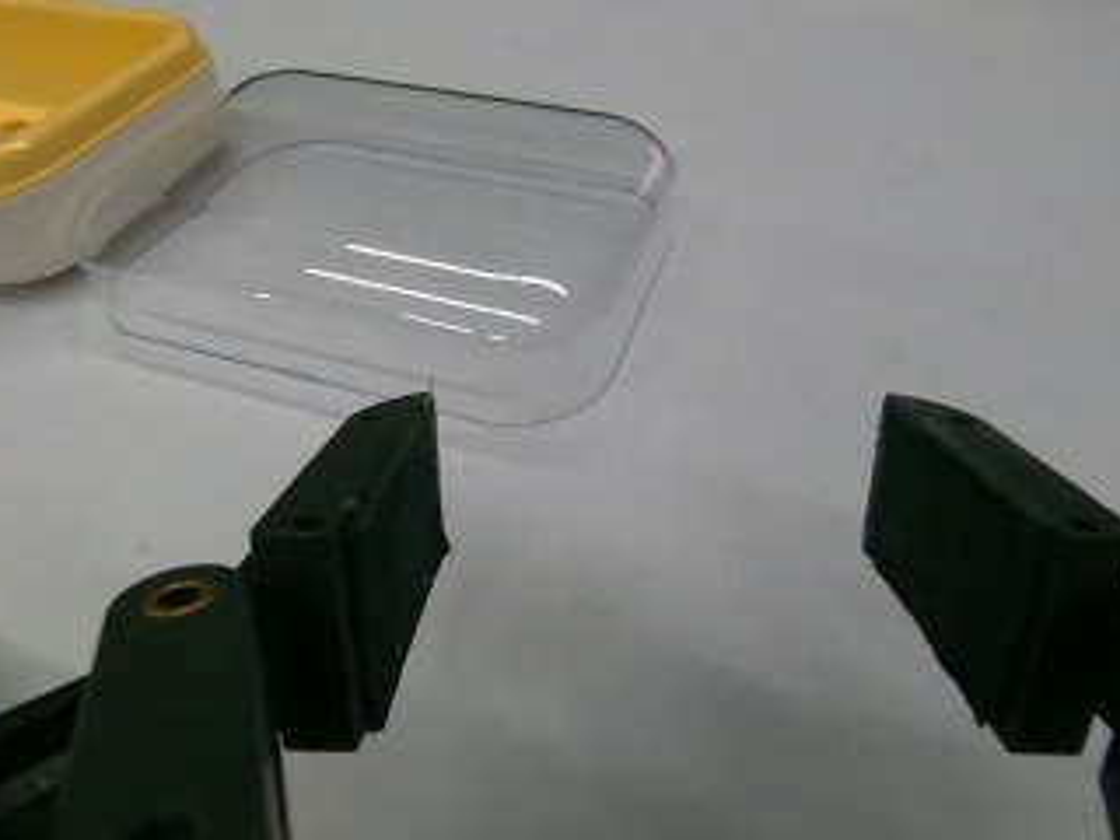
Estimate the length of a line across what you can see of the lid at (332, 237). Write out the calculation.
Physical span ≈ 13.6 cm
Edges: (95, 203), (649, 283)
Span in pixels = √((649 - 95)² + (283 - 203)²) = 560 px
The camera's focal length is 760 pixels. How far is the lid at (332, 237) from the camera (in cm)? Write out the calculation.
Distance = focal length · physical span / span in pixels = 760 · 13.6 / 560 = 18.5 cm
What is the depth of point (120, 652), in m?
0.058
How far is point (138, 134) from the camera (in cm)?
19.0
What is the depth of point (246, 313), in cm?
18.2
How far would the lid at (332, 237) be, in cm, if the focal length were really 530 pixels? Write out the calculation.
Distance = focal length · physical span / span in pixels = 530 · 13.6 / 560 = 12.9 cm
